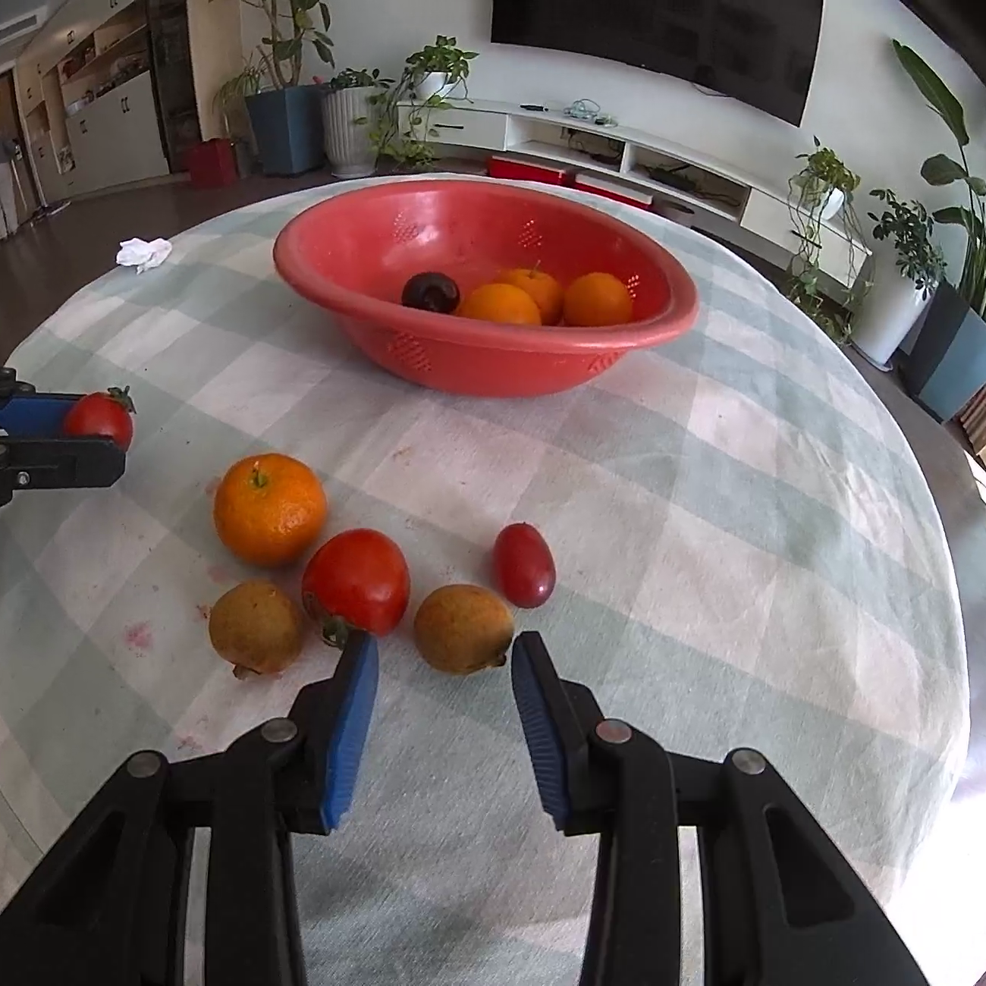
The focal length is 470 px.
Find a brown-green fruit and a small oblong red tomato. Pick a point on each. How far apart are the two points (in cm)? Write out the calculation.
Brown-green fruit: pixel (461, 627), depth ≈ 12.1 cm
Small oblong red tomato: pixel (522, 566), depth ≈ 13.9 cm
Difference across the image ≈ 2.4 cm
Depth difference = 13.9 - 12.1 = 1.8 cm
Total distance = √(difference across the image² + depth difference²) = √(2.4² + 1.8²) = 3.0 cm
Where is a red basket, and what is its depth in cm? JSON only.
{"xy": [362, 251], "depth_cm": 22.4}
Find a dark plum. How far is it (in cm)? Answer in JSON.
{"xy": [431, 292], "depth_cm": 21.3}
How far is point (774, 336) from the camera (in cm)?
26.1
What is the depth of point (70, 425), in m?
0.130
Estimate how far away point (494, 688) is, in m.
0.132
